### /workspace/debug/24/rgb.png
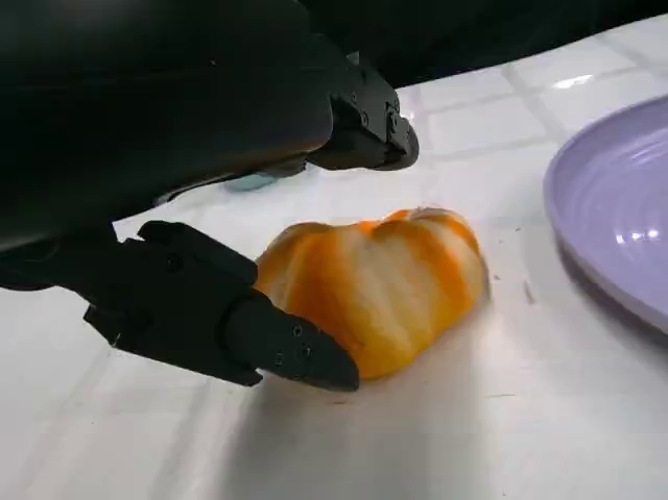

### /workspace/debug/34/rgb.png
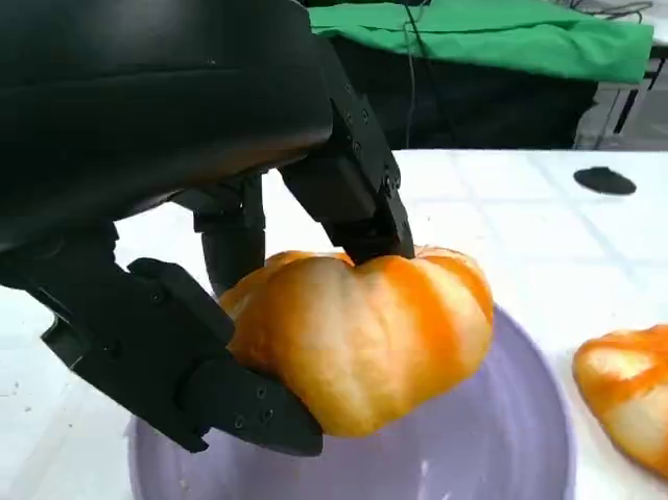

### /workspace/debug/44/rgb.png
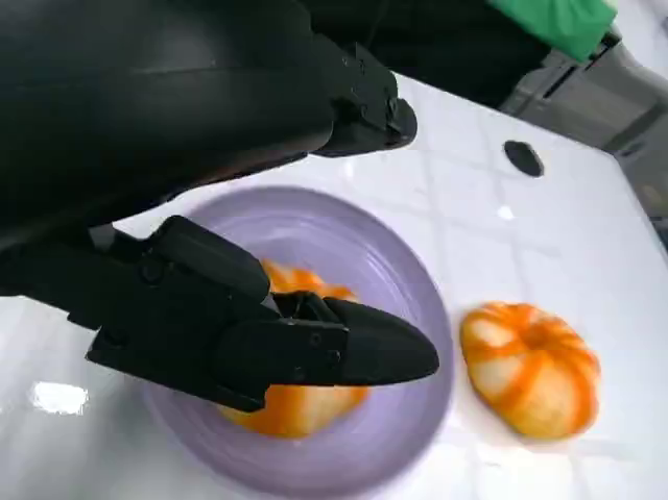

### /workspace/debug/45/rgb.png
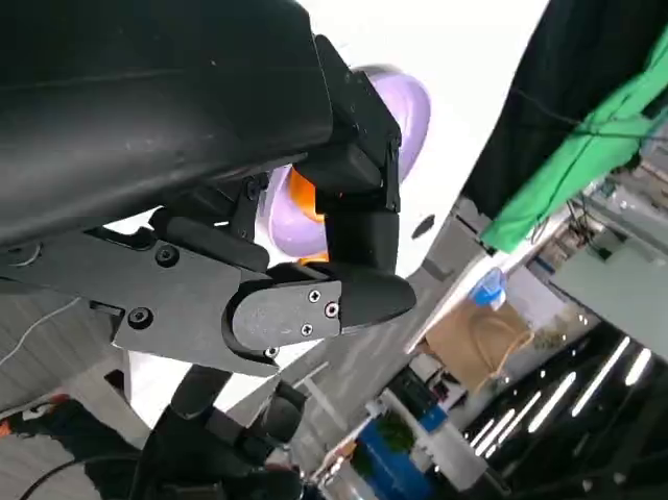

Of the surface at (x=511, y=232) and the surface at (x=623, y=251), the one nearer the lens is the surface at (x=511, y=232).
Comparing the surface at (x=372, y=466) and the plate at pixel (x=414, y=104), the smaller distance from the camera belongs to the plate at pixel (x=414, y=104).
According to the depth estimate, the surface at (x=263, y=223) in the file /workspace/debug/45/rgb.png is 350mm from the camera.
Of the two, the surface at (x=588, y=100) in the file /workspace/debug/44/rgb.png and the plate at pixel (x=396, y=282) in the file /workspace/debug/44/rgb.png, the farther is the surface at (x=588, y=100) in the file /workspace/debug/44/rgb.png.
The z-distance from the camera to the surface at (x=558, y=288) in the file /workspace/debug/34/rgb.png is 290mm.
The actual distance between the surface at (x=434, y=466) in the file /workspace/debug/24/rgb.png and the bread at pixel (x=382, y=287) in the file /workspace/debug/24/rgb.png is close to 63mm.
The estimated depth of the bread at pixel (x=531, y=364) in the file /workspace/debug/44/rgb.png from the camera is 273mm.
